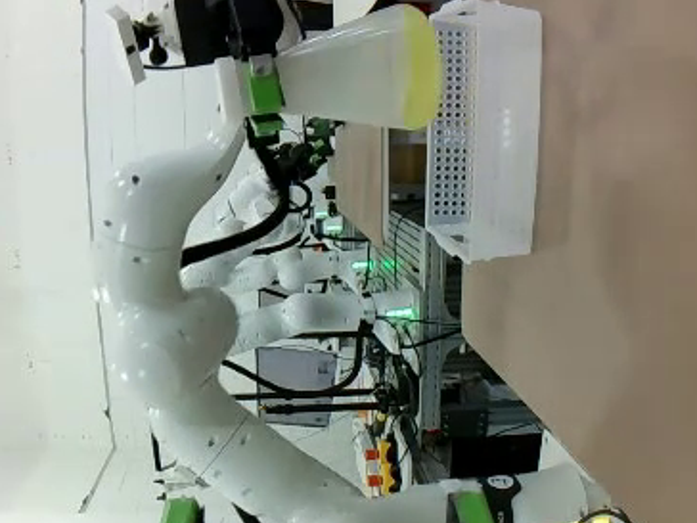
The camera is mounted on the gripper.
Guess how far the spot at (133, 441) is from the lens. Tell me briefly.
Around 4.25 m.
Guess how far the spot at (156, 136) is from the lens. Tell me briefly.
Around 3.97 m.
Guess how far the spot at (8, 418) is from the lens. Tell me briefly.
Around 4.02 m.
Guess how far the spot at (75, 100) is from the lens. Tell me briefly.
Around 3.79 m.
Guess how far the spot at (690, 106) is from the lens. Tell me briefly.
Around 0.45 m.
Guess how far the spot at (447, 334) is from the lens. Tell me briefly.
Around 1.94 m.
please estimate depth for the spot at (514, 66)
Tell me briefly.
0.70 m.
